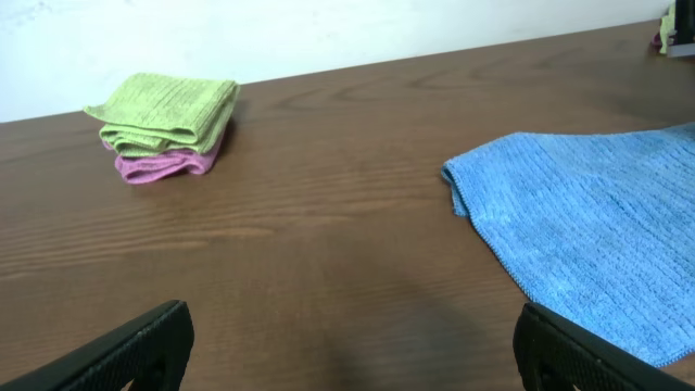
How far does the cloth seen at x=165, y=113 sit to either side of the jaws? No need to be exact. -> Left: 0.21 m
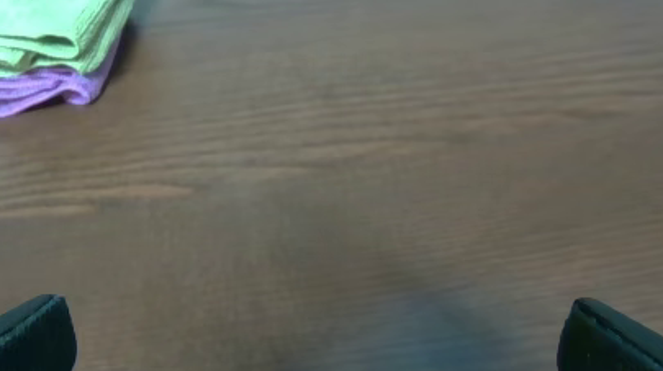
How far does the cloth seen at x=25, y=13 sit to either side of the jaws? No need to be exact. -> Left: 0.21 m
